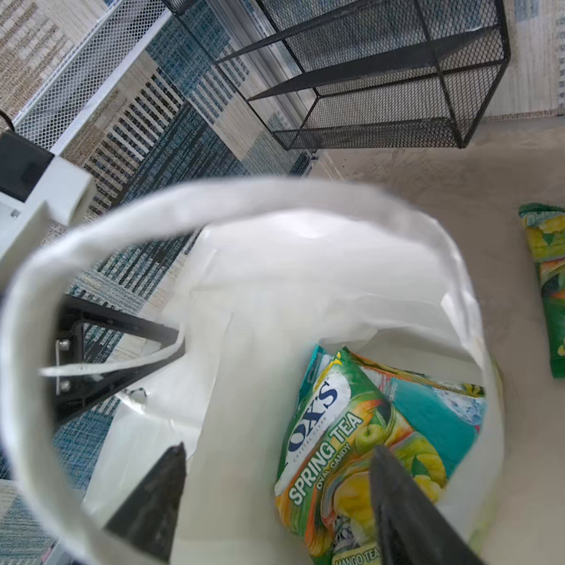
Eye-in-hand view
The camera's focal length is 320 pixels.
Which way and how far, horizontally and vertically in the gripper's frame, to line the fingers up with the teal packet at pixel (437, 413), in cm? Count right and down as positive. [+12.3, +10.3]
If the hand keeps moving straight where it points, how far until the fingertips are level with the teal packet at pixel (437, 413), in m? 0.112
